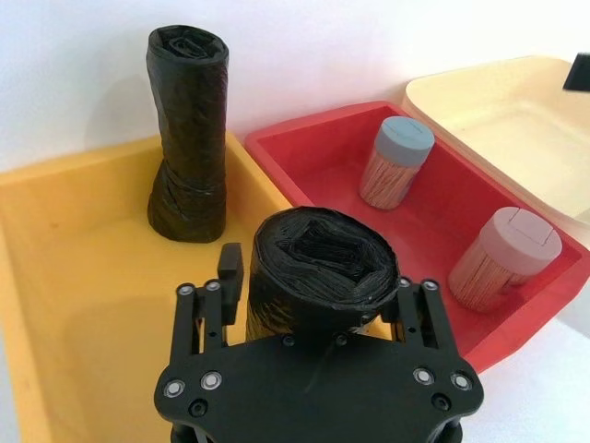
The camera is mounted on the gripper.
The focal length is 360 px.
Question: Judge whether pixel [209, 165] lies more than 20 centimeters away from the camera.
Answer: Yes

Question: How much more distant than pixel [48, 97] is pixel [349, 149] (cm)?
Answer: 18.6

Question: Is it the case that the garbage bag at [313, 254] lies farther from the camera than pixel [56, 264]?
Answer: No

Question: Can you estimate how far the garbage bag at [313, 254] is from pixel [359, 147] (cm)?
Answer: 30.7

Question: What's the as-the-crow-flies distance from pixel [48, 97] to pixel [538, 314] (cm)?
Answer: 34.9

